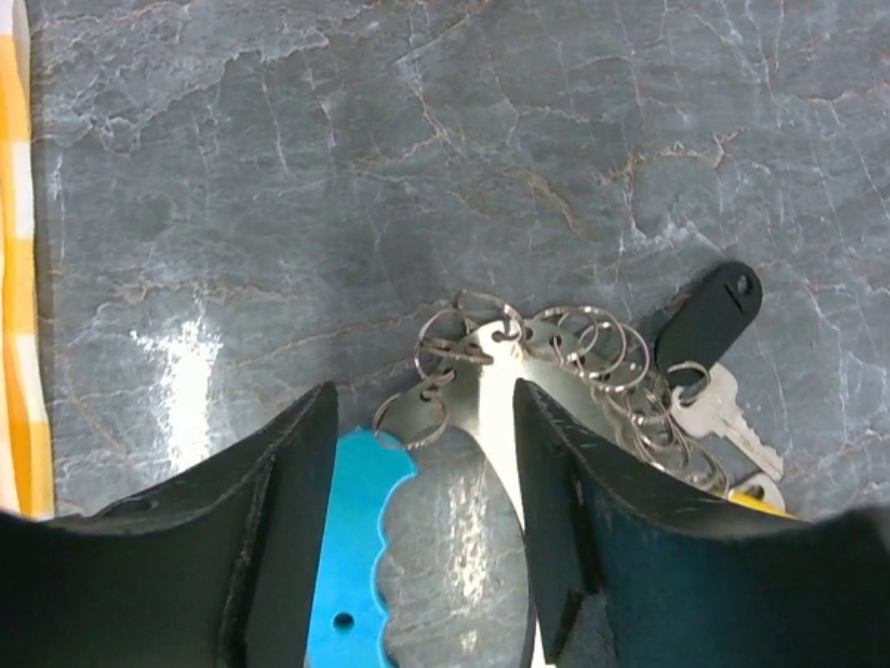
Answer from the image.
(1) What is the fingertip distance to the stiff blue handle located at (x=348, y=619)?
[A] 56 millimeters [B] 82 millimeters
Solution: B
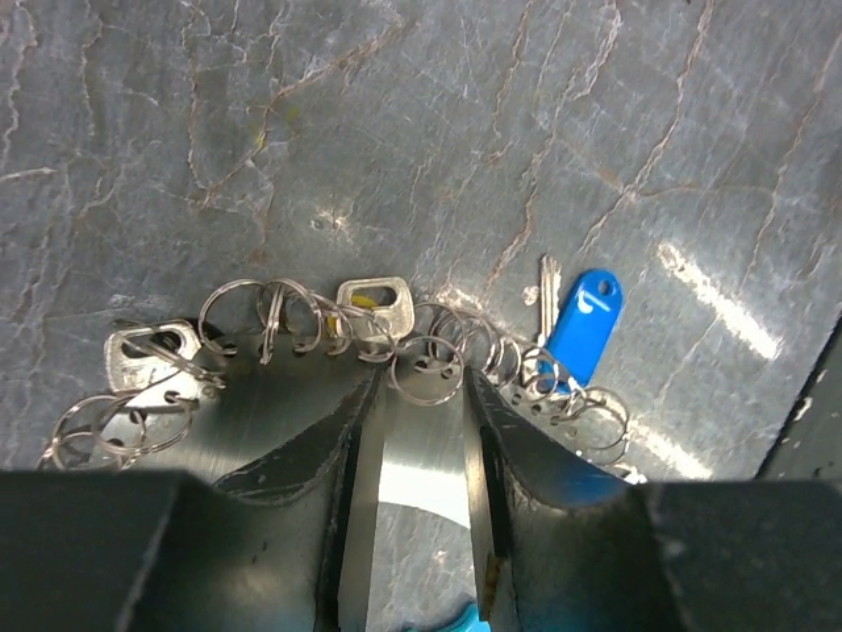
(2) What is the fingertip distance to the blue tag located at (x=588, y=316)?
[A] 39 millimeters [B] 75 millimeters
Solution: B
